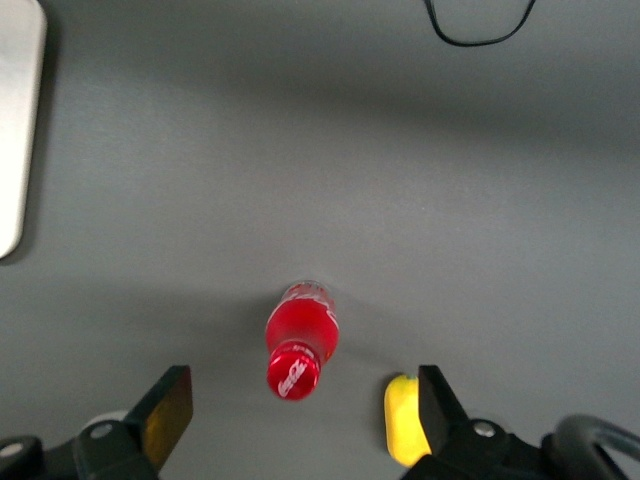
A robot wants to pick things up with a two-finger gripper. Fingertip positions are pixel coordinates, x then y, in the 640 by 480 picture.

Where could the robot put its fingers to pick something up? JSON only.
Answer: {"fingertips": [[255, 337], [341, 352]]}

